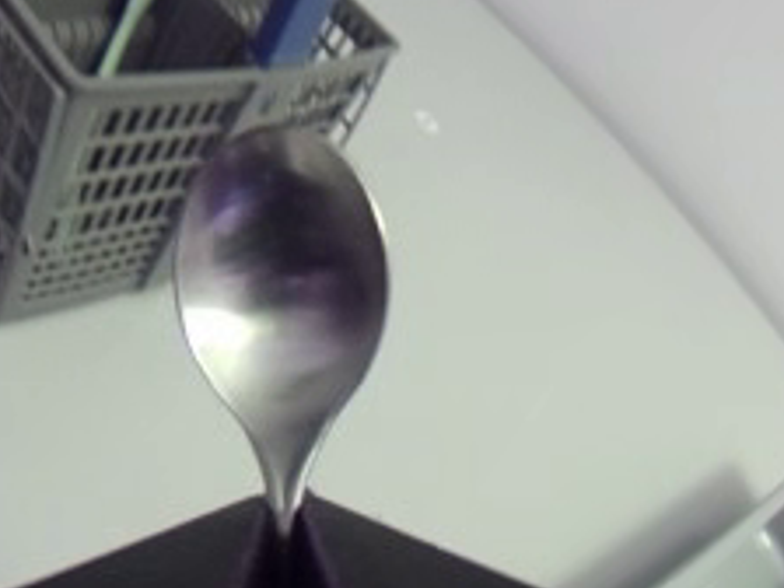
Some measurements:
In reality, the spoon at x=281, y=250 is 24 millimetres wide.
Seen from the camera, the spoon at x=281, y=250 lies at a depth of 100 millimetres.
